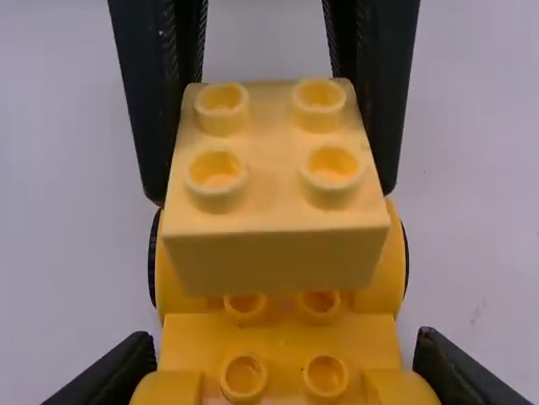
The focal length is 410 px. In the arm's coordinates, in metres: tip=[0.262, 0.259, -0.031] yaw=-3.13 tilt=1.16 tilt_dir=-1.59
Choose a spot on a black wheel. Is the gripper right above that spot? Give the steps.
Black wheel: pixel (151, 276)
Going straight down, the gripper lands at: (283, 354)
Gap right in the picture ≈ -0.032 m
Gap up in the picture ≈ 0.013 m
Picture right, in the arm's axes = (cos(yaw), sin(yaw)) = (cos(-3.13), sin(-3.13)) = (-1.000, -0.012)
Picture up, in the arm's axes = (-sin(yaw), cos(yaw)) = (0.012, -1.000)
Move = gap right × picture right + gap up × picture up = -0.032 × (-1.000, -0.012) + 0.013 × (0.012, -1.000) = (0.032, -0.013) m
New position = tip + move = (0.262, 0.259) + (0.032, -0.013) = (0.294, 0.246) m
Length of the move = √(0.032² + (-0.013)²) = 0.035 m
Lined up (within 0.02 m)? 0.035 ≥ 0.02, so no
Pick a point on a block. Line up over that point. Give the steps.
Block: pixel (275, 208)
Going straight down, the gripper lands at: (283, 354)
Gap right in the picture ≈ -0.005 m
Gap up in the picture ≈ 0.003 m
Picture right, in the arm's axes = (cos(yaw), sin(yaw)) = (cos(-3.13), sin(-3.13)) = (-1.000, -0.012)
Picture up, in the arm's axes = (-sin(yaw), cos(yaw)) = (0.012, -1.000)
Move = gap right × picture right + gap up × picture up = -0.005 × (-1.000, -0.012) + 0.003 × (0.012, -1.000) = (0.005, -0.003) m
New position = tip + move = (0.262, 0.259) + (0.005, -0.003) = (0.267, 0.256) m
Length of the move = √(0.005² + (-0.003)²) = 0.006 m
Lined up to begin with (within 0.02 m)? 0.006 < 0.02, so yes
